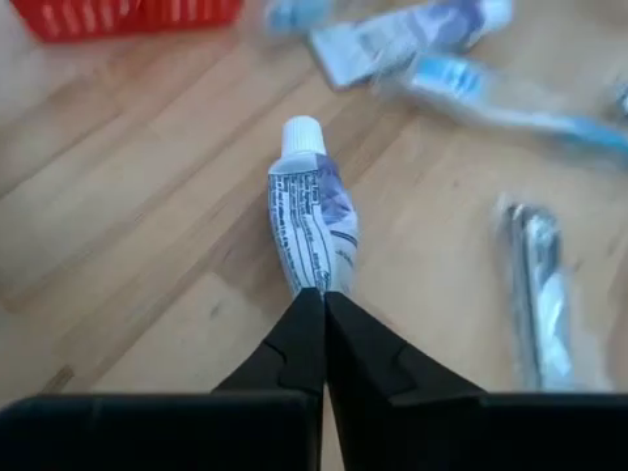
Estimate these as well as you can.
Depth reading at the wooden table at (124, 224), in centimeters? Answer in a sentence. The camera sees the wooden table at (124, 224) at a depth of 14.4cm.
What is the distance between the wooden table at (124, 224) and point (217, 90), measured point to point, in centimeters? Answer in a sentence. A straight line from the wooden table at (124, 224) to point (217, 90) would be 7.1cm long.
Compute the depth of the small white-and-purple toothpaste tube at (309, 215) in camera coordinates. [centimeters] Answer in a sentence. The small white-and-purple toothpaste tube at (309, 215) appears at a camera distance of 13.3cm.
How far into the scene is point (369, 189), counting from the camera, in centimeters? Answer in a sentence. From the lens, point (369, 189) is about 17.4cm away.
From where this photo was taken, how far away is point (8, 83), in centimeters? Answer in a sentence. From where the picture was taken, point (8, 83) is about 15.7cm away.
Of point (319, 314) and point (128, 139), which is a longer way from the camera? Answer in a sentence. For point (319, 314) versus point (128, 139), the deeper object is point (128, 139).
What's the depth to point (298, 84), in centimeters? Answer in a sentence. Measured from the camera, point (298, 84) is 19.0cm away.
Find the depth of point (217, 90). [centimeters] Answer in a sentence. The z-distance from the camera to point (217, 90) is 17.8cm.
